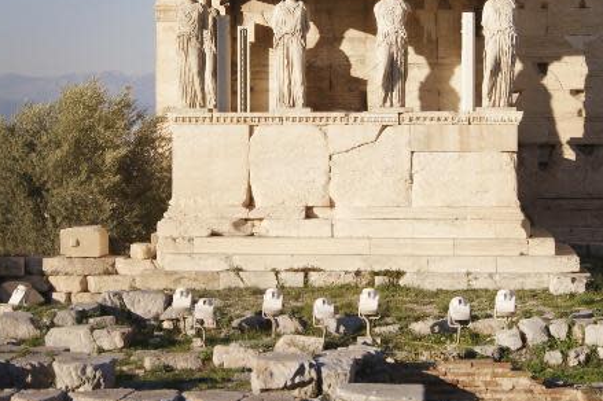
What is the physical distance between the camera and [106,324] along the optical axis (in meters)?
15.1

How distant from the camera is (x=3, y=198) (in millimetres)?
23754

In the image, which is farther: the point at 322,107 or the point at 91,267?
the point at 322,107

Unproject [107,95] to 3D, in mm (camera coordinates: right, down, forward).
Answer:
(-3688, -2000, 26876)

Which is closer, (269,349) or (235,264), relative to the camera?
(269,349)

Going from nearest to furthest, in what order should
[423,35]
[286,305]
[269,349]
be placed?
[269,349] → [286,305] → [423,35]

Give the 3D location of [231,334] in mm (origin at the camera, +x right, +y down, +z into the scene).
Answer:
(-733, 1398, 14872)

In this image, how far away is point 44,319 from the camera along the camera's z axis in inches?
628

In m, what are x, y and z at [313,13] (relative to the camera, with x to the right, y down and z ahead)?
(0.19, -2.91, 21.95)

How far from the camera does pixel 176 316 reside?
15478mm

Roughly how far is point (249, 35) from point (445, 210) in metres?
4.98

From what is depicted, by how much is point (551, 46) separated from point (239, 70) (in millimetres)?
4930

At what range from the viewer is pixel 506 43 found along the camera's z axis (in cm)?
1883

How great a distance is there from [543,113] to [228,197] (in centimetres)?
596

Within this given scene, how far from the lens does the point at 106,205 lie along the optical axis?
2309 cm

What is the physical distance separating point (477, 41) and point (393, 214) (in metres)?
3.86

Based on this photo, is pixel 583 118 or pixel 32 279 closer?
pixel 32 279

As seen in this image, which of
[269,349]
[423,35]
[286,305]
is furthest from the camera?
[423,35]

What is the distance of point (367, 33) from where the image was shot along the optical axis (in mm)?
21769

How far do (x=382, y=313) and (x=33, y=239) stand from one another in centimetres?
945

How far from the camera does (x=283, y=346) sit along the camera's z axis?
13.3 metres

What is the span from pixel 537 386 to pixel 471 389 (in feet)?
1.84

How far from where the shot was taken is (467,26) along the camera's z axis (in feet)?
66.3
